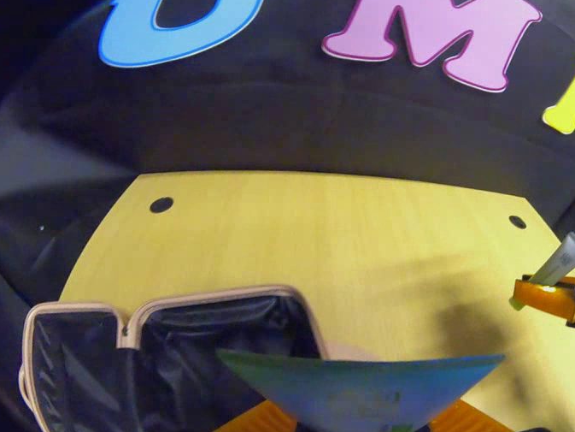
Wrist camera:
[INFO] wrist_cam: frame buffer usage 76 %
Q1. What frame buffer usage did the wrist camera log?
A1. The log gives a frame buffer usage of 76 %.

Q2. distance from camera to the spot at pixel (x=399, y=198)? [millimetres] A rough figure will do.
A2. 586 mm or so.

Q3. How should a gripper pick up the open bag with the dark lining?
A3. Pinch it gently by its trimmed rim and lift slowly, since the sides look soft and may fold.

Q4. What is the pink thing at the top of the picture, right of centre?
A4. A large letter M

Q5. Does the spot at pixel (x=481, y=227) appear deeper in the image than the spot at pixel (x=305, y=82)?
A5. Yes

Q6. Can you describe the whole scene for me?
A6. A light wood-coloured desk with two round dark holes near its back edge stands in front of a black backdrop carrying large colourful letters. An open container with a dark lining sits at the lower left, and orange and blue-green gripper parts show at the bottom. Another orange device with a grey part reaches in from the right.

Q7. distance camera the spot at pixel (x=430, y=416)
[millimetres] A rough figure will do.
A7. Maybe 53 mm.

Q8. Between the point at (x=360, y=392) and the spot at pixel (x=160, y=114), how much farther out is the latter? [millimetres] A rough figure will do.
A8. Looks like 425 mm.

